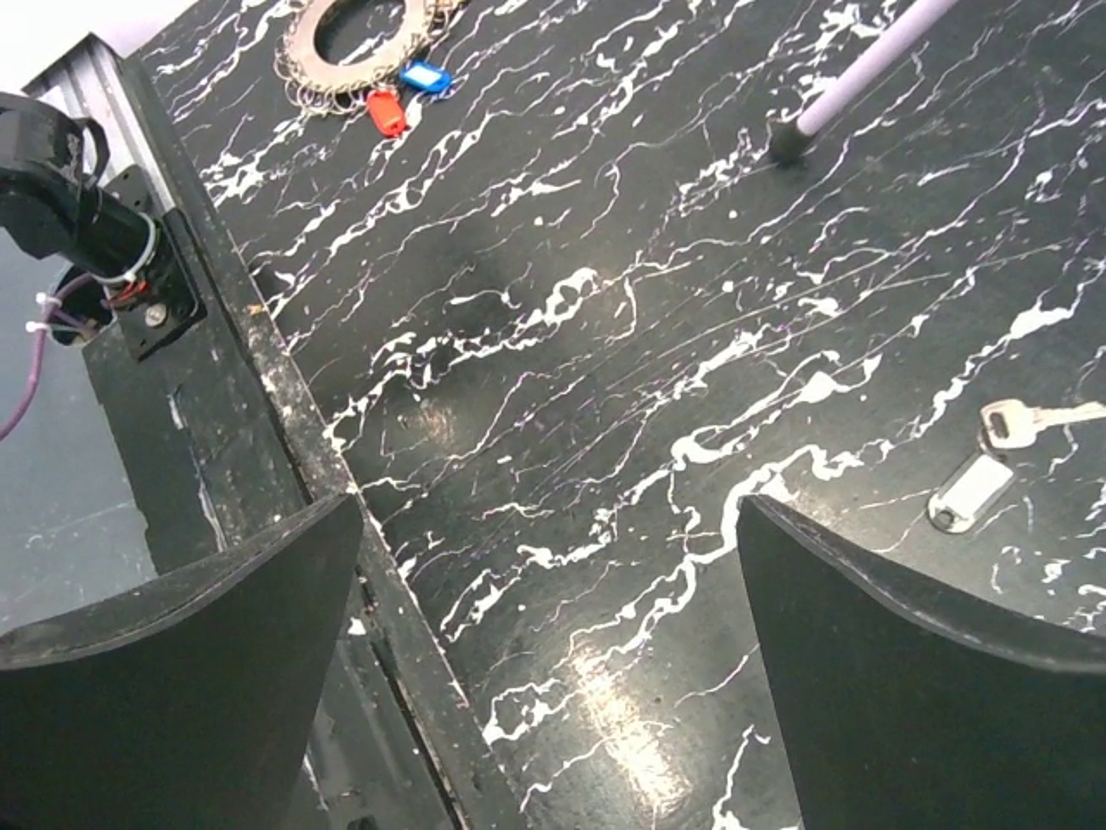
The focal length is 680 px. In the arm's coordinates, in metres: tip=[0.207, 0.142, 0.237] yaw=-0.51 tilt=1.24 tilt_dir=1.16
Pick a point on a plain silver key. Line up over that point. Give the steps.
Plain silver key: at (1011, 424)
Going straight down, the gripper lands at: (678, 608)
Error right in the picture ≈ 0.168 m
Error up in the picture ≈ 0.080 m
Picture right, in the arm's axes = (cos(yaw), sin(yaw)) = (cos(-0.51), sin(-0.51)) = (0.873, -0.488)
Picture up, in the arm's axes = (-sin(yaw), cos(yaw)) = (0.488, 0.873)
Move = error right × picture right + error up × picture up = 0.168 × (0.873, -0.488) + 0.080 × (0.488, 0.873) = (0.186, -0.012) m
Target = tip + move = (0.207, 0.142) + (0.186, -0.012) = (0.393, 0.130) m
Length of the move = √(0.186² + (-0.012)²) = 0.186 m
Lined up before the move (within 0.02 m)? 0.186 ≥ 0.02, so no
